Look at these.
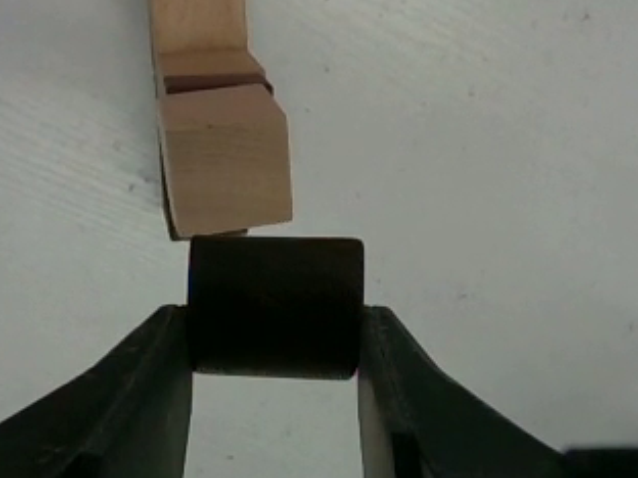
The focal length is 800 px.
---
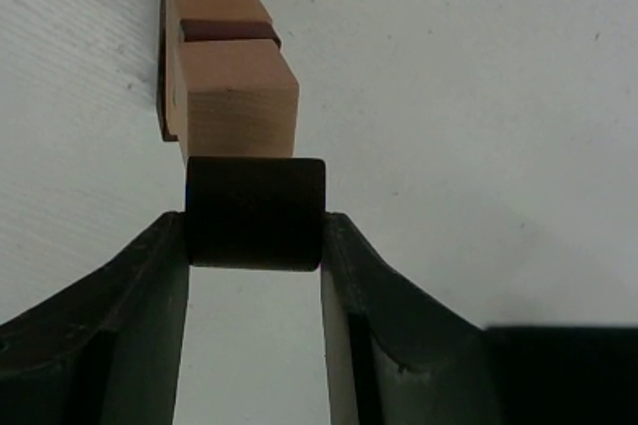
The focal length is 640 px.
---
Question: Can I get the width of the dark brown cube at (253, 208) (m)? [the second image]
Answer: 0.032 metres

